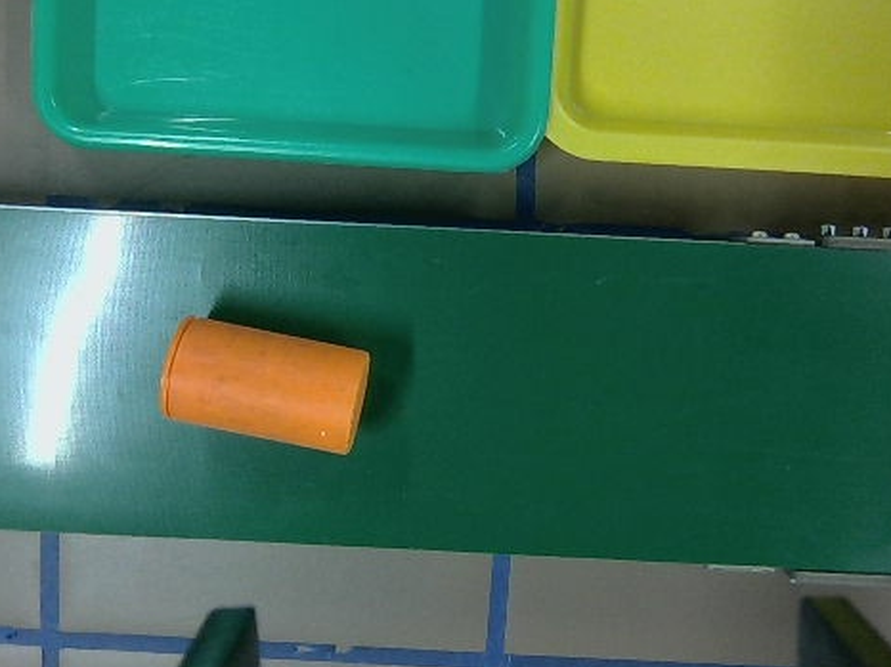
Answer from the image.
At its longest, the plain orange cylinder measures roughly 86 mm.
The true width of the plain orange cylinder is 44 mm.
